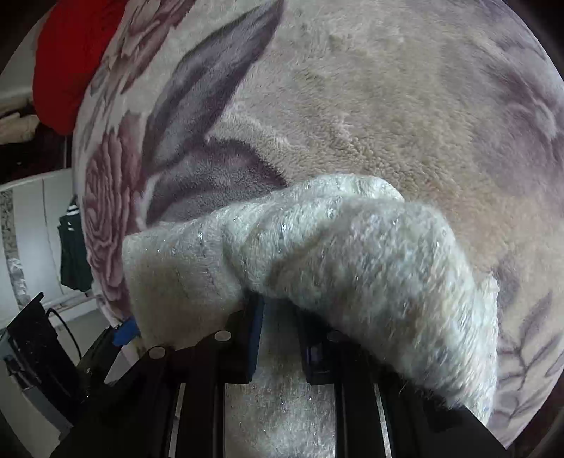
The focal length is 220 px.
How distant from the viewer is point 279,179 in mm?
148

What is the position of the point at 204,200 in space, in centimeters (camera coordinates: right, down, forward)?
(-6.6, -3.7, 18.5)

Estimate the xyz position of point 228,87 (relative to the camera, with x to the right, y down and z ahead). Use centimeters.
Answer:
(-4.3, -13.2, 15.0)

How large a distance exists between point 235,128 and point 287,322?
0.147 metres

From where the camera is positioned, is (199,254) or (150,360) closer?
(150,360)

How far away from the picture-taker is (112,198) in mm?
308

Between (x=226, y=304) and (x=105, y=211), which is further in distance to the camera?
(x=105, y=211)

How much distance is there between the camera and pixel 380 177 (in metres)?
0.117

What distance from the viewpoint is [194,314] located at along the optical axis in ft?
0.375

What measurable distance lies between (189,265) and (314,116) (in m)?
0.121

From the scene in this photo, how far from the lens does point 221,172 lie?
171mm

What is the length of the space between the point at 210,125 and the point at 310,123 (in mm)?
94

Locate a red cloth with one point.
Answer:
(67, 63)

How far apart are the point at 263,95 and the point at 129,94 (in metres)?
0.294

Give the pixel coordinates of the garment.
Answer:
(335, 254)

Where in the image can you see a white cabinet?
[31, 240]

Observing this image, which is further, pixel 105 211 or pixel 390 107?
pixel 105 211

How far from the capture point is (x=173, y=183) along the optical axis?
204 millimetres

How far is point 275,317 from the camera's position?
0.354 ft

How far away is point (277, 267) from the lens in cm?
9.7
